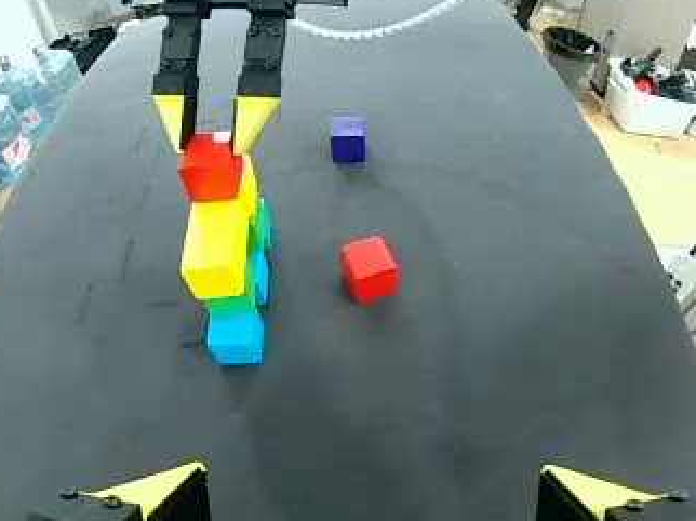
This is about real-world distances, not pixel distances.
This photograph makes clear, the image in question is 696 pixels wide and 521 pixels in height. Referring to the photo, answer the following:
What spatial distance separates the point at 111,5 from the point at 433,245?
10.590 feet

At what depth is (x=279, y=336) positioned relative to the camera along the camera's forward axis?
0.311 metres

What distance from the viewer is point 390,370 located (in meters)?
0.291

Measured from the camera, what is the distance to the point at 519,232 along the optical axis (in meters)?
0.357

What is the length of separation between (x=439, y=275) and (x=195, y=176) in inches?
7.39

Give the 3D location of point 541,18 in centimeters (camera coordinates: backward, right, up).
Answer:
(-224.2, 110.4, 146.0)

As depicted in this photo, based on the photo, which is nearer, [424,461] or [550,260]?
[424,461]

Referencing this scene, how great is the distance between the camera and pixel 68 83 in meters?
1.740

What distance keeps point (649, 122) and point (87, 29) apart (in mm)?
3430

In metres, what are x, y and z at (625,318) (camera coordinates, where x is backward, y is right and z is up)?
(-0.301, 0.213, -0.041)

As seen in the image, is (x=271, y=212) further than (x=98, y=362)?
Yes

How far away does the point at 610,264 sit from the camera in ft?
1.089

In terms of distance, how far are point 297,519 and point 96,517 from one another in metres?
0.206

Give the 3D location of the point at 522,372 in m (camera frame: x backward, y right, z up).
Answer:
(-0.283, 0.117, -0.074)

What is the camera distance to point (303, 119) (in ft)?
1.522

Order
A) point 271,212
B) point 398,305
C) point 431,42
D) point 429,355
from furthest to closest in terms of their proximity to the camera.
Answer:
point 431,42 > point 271,212 > point 398,305 > point 429,355

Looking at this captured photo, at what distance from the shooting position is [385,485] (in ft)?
0.804

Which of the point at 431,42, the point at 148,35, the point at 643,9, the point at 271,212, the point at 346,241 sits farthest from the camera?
the point at 643,9

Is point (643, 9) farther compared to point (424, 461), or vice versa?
point (643, 9)

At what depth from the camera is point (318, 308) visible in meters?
0.324

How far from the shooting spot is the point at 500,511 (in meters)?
0.229

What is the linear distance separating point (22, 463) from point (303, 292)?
26.1cm

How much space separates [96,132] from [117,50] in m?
0.272
